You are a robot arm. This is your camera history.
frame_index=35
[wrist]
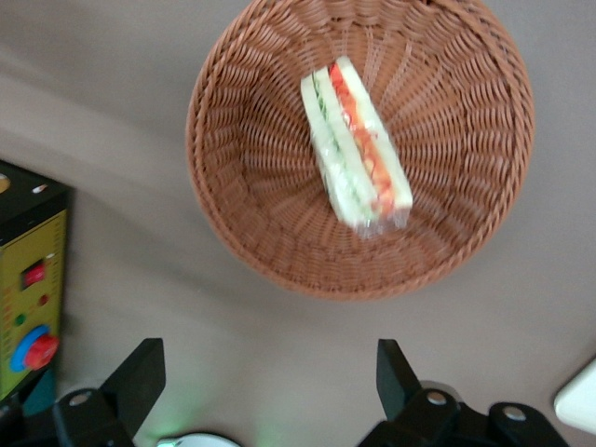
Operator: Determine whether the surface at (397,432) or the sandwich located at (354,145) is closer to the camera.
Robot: the surface at (397,432)
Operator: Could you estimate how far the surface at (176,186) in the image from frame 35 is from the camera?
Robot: 403 mm
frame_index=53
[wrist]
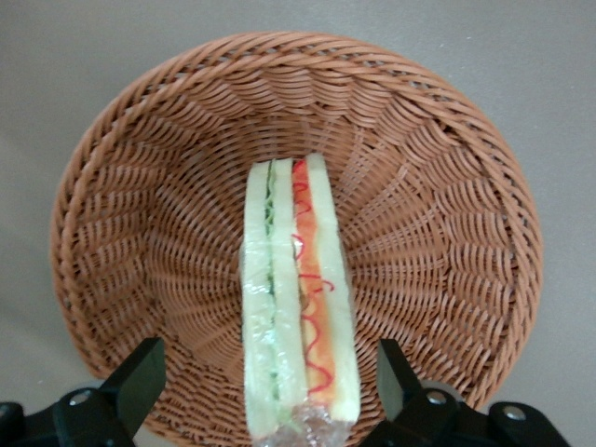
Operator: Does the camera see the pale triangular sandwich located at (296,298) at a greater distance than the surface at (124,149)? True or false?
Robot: false
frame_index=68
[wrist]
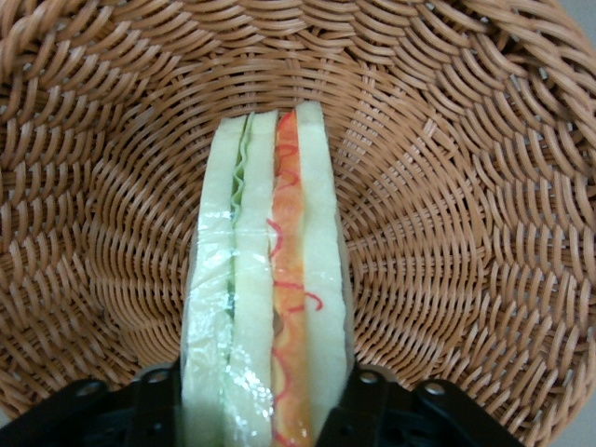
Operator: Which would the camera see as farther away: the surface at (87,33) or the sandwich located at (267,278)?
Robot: the surface at (87,33)
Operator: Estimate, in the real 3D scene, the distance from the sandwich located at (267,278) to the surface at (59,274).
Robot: 143 mm
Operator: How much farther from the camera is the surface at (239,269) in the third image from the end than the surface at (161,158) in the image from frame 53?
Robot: 212 mm
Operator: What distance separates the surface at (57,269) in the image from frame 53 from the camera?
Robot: 220 mm
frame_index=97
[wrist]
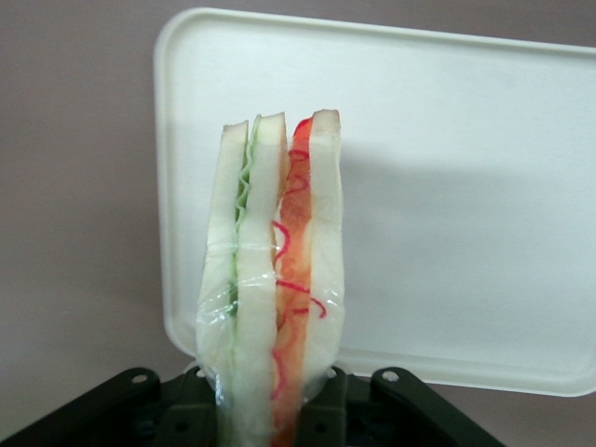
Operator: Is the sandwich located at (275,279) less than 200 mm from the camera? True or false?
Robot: true
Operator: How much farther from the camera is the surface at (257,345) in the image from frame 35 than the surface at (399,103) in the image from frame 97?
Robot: 253 mm
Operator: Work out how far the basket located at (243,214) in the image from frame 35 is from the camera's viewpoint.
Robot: 372 mm
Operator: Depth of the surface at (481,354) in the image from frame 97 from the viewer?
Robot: 314 mm
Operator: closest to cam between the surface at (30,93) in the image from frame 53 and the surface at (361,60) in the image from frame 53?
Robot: the surface at (361,60) in the image from frame 53
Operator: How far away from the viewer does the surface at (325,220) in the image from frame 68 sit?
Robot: 122 mm
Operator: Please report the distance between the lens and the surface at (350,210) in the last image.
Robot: 273 mm
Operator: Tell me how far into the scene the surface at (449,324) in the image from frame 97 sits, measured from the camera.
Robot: 304 mm
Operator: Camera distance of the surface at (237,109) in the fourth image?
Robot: 249 mm
